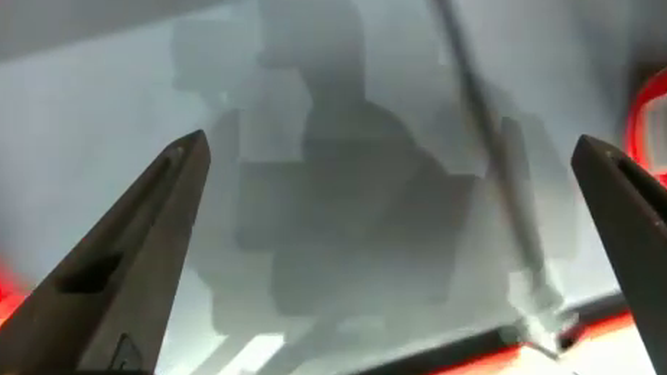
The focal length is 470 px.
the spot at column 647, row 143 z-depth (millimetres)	150
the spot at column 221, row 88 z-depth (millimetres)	172
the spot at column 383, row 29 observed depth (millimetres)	173
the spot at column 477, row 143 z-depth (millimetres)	167
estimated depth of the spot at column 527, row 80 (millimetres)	169
